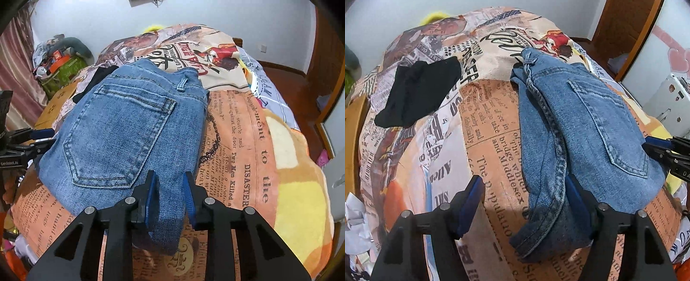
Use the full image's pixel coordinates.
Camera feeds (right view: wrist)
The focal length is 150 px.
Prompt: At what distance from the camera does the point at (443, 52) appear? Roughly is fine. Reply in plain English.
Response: About 42 cm from the camera.

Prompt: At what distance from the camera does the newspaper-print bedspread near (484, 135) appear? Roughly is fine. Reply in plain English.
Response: About 17 cm from the camera.

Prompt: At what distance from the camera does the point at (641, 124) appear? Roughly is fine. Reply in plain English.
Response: About 27 cm from the camera.

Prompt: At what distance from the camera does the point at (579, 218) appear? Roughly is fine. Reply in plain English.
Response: About 8 cm from the camera.

